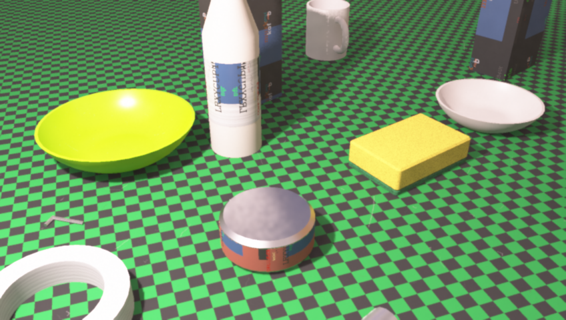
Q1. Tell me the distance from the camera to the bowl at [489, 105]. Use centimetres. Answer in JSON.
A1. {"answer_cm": 70.6}

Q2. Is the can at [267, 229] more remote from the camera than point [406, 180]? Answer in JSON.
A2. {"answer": false}

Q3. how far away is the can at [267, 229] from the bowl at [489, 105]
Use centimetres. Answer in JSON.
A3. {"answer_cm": 41.6}

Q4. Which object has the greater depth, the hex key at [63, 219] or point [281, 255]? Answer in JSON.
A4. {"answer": "hex key at [63, 219]"}

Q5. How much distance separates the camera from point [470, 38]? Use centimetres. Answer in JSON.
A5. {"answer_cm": 95.3}

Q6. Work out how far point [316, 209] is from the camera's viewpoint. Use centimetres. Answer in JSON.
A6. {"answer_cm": 52.1}

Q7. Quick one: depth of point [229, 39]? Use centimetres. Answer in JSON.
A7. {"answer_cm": 53.0}

